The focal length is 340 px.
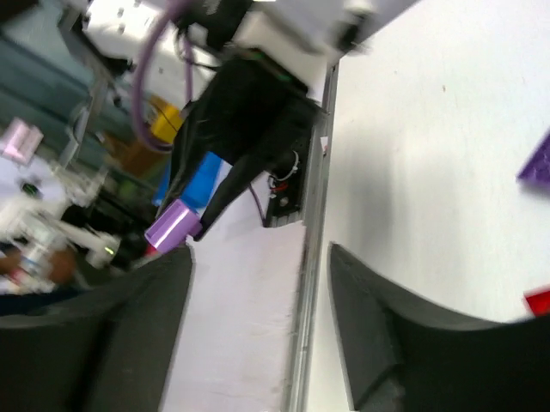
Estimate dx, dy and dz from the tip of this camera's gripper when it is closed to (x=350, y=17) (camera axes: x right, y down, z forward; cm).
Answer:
(4.5, -11.6, 2.2)

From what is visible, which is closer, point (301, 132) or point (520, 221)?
point (301, 132)

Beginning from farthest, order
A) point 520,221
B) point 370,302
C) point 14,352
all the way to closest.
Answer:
point 520,221 → point 370,302 → point 14,352

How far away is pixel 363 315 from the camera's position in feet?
0.338

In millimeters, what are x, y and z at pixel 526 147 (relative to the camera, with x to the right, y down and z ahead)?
(265, -68, 352)

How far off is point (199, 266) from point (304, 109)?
66.8 cm

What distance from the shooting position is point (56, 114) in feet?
12.619

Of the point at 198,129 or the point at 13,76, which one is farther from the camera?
the point at 13,76

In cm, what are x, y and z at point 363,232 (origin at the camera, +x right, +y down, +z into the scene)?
(12.3, 3.0, 47.3)

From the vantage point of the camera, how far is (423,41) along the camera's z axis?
554 mm

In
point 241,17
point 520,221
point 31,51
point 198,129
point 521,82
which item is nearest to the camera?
point 198,129

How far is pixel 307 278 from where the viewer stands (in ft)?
1.705

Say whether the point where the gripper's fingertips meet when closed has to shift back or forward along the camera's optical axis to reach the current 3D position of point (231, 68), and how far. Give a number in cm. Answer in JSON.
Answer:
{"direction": "forward", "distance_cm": 5.4}

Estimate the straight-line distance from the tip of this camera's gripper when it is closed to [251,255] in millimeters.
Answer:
521

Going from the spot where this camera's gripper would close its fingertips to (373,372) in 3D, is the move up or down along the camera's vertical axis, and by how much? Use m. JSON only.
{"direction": "down", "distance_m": 0.028}

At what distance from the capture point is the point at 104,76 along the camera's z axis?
0.450 meters

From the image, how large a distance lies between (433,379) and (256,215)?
26.08 inches

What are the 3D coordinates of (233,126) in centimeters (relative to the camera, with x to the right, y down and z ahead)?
(-3.1, -6.2, 24.8)

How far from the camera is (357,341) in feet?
0.359

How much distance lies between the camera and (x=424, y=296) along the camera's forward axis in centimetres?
36.5

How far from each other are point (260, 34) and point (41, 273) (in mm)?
1020

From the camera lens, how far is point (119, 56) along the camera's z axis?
41.1 cm

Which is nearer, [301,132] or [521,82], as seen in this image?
[301,132]

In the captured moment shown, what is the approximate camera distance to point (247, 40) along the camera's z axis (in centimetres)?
20.8

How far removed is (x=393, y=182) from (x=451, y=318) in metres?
0.429

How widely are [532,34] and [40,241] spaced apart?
3.856 ft

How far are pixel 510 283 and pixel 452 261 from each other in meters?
0.059
